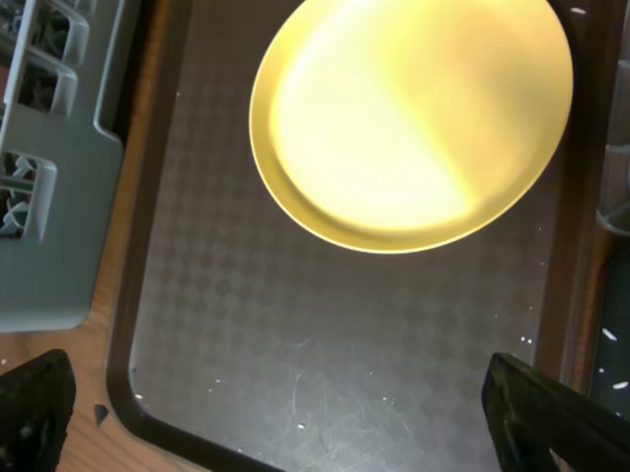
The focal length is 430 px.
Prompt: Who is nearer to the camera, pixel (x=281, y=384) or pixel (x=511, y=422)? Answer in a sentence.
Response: Pixel (x=511, y=422) is closest.

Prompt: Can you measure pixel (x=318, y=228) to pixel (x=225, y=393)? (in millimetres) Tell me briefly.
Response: Estimated: 137 mm.

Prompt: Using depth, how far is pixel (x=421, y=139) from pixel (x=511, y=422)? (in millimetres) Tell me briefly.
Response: About 211 mm apart.

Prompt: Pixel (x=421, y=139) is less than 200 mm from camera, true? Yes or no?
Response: no

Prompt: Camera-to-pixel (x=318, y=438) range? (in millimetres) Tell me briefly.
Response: Looks like 276 mm.

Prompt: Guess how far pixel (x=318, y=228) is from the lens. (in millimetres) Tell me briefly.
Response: About 273 mm.

